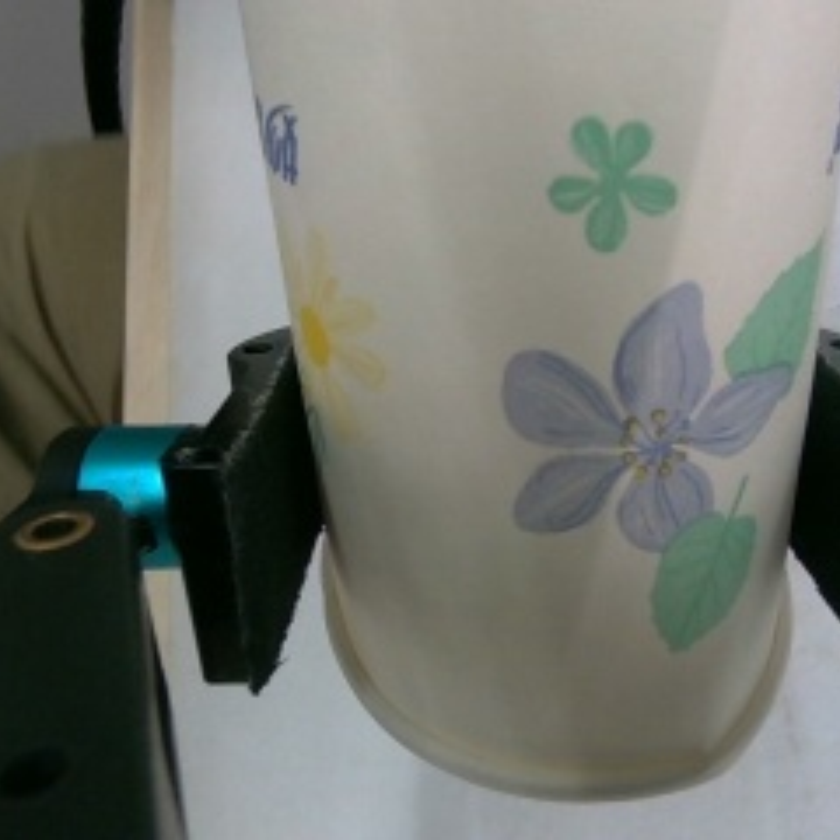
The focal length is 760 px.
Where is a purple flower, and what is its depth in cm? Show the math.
Location: (628, 435)
Opposite edges: (529, 478), (786, 368)
Size in pixels = sqrt((786 - 529)^2 + (478 - 368)^2) = 280 px
True size ≈ 2.9 cm
Distance = focal length * true size / size in pixels = 760 * 2.9 / 280 = 7.9 cm
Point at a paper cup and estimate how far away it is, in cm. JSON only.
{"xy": [551, 162], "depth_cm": 6.3}
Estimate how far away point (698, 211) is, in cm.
6.6
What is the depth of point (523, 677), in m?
0.09
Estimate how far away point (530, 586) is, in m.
0.08
